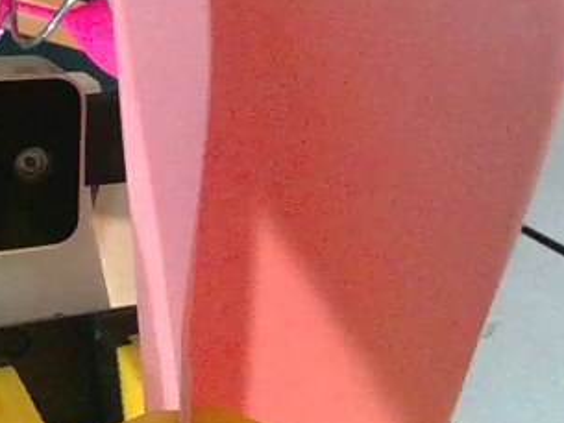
Operator: Tell me the distance from the viewpoint to point (6, 229). Tell me briefly.
Robot: Roughly 16.7 cm.
Operator: Quick one: point (4, 146) nearer the lens than point (559, 303)? Answer yes or no.
Robot: Yes
Operator: What is the distance between the camera and point (67, 289)? Tell me briefly.
Robot: Looks like 17.9 cm.
Operator: What distance separates point (535, 414) from the camera? Tell me briefly.
Robot: Approximately 31.8 cm.
Operator: Length of the straight line joining point (6, 229) and point (67, 289)? Tell me briefly.
Robot: Around 2.2 cm, point to point.
Operator: Please determine how far apart point (535, 414) and point (559, 303) are. Tell me briefly.
Robot: Around 4.6 cm, point to point.
Operator: What depth would a depth sensor at the camera report for point (139, 361)? Tell me briefly.
Robot: 15.7 cm from the camera.
Operator: Please tell me the depth of point (110, 135) as seen from the camera. Tell me briefly.
Robot: Somewhere near 17.2 cm.
